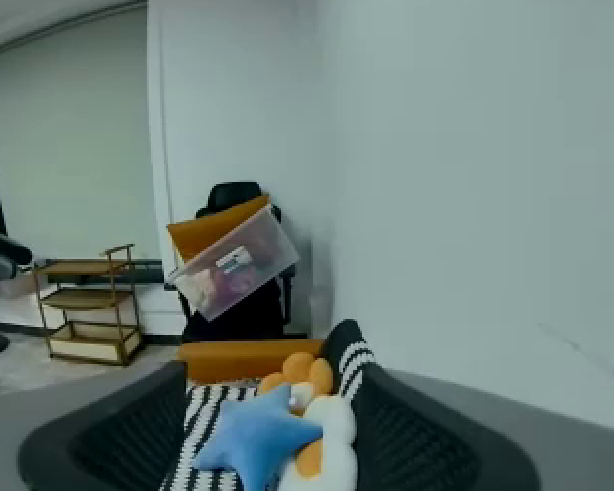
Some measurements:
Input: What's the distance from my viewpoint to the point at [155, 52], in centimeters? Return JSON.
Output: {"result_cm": 155}
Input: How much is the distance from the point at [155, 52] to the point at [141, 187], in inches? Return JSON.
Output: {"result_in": 35}
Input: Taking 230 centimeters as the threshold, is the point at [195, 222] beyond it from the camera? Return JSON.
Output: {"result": false}
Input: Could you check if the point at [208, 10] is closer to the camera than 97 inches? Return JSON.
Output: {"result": true}
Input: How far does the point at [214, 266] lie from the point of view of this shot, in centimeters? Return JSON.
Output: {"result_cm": 132}
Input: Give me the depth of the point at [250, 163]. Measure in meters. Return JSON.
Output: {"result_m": 1.69}
